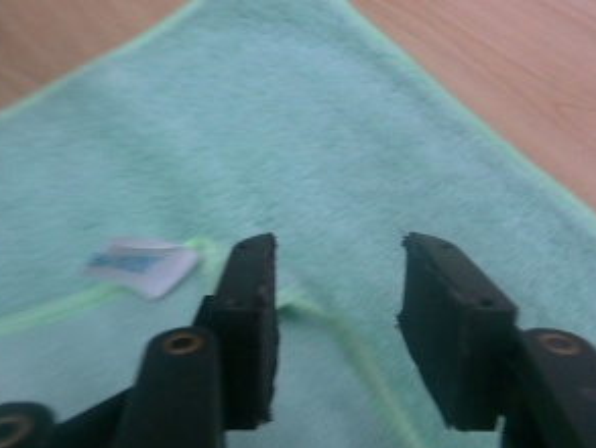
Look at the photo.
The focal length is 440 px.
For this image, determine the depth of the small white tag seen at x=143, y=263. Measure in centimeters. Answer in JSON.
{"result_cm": 16.1}

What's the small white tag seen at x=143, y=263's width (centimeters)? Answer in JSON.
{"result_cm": 1.9}

